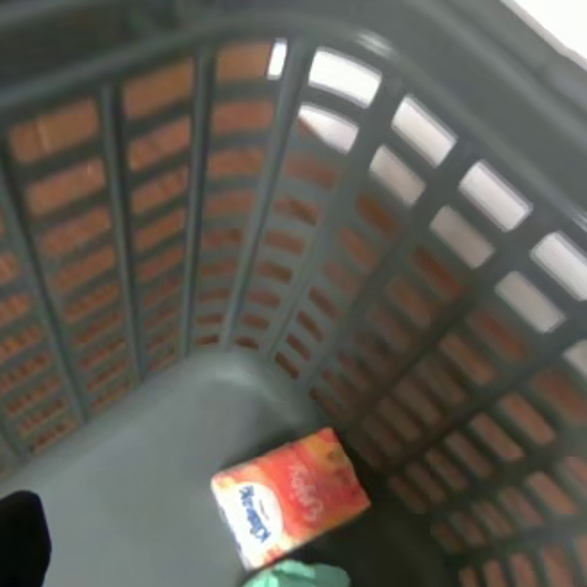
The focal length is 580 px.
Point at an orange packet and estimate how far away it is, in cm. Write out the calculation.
Position in the image: (291, 496)
Edge pixels: (228, 524), (354, 469)
Size in the image = sqrt((354 - 228)^2 + (524 - 469)^2) = 137 px
Physical size: about 7.6 cm
Distance from the camera = focal length * physical size / size in the image = 580 * 7.6 / 137 = 32.2 cm
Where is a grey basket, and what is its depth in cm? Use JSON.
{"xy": [495, 268], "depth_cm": 20.9}
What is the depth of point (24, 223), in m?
0.183
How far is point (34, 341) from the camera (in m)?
0.232
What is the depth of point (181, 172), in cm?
22.1
